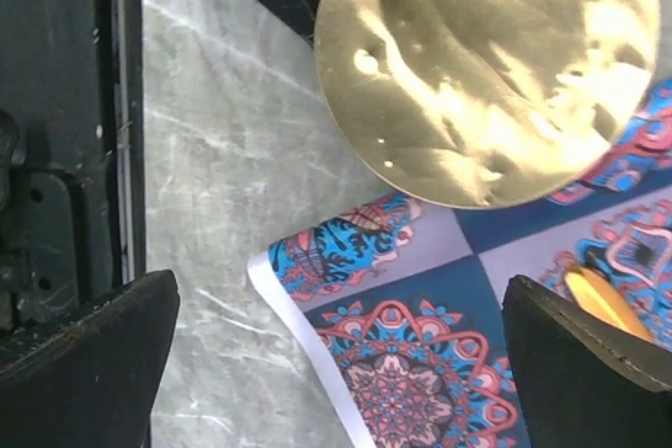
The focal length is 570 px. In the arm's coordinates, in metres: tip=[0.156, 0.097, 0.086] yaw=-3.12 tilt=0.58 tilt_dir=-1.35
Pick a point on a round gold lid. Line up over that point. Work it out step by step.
Round gold lid: at (488, 19)
Going straight down, the gripper lands at: (368, 210)
Error right in the picture ≈ 0.035 m
Error up in the picture ≈ 0.066 m
Picture right, in the arm's axes = (cos(yaw), sin(yaw)) = (cos(-3.12), sin(-3.12)) = (-1.000, -0.022)
Picture up, in the arm's axes = (-sin(yaw), cos(yaw)) = (0.022, -1.000)
Move = error right * picture right + error up * picture up = 0.035 * (-1.000, -0.022) + 0.066 * (0.022, -1.000) = (-0.034, -0.067) m
New position = tip + move = (0.156, 0.097) + (-0.034, -0.067) = (0.122, 0.030) m
Length of the move = sqrt((-0.034)^2 + (-0.067)^2) = 0.075 m
Lined up already (within 0.02 m)? 0.075 >= 0.02, so no
